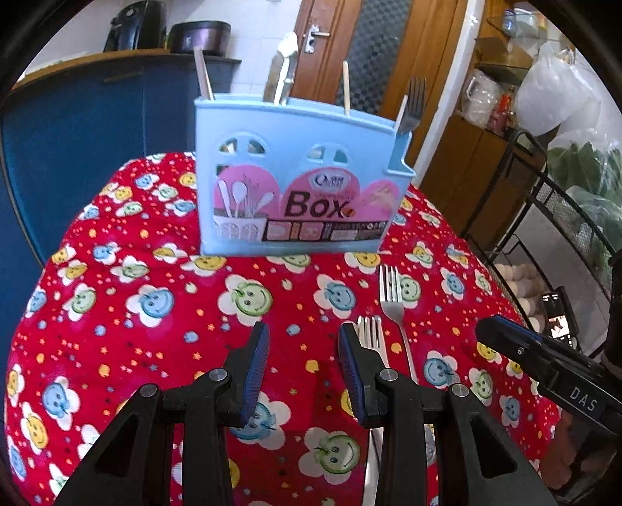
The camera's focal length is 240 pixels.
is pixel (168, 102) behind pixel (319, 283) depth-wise Yes
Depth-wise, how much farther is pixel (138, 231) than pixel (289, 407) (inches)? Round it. 3 inches
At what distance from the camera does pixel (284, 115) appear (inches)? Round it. 5 inches
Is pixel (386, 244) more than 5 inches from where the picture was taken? Yes
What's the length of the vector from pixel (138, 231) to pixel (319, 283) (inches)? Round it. 8 inches
